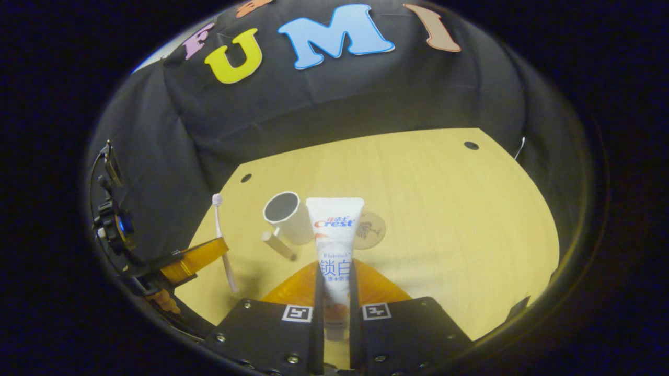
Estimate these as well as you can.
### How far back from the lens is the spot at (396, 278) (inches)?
Approximately 9.2 inches.

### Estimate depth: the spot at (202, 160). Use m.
The spot at (202, 160) sits about 0.719 meters away.

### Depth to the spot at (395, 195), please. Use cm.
About 37.6 centimeters.

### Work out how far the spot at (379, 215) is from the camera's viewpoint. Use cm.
34.6 centimeters or so.

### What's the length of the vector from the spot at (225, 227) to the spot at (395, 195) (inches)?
Approximately 20.3 inches.

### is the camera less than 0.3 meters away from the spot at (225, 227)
no

